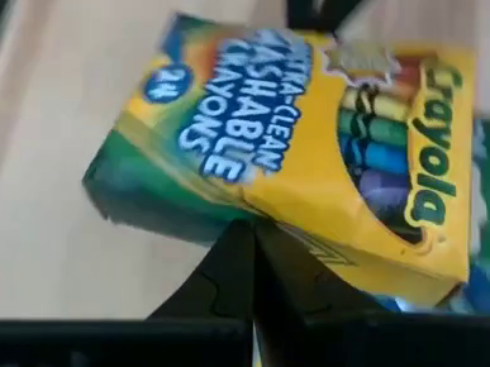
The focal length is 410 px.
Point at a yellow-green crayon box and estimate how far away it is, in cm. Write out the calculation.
Pixel: (288, 125)
Endpoints: (109, 136), (468, 180)
Apparent span = sqrt((468 - 109)**2 + (180 - 136)**2) = 362 px
Actual span ~ 8.0 cm
Depth = focal length * actual span / apparent span = 410 * 8.0 / 362 = 9.1 cm
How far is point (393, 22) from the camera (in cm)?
18.8
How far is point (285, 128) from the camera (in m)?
0.092
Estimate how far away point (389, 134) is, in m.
0.091
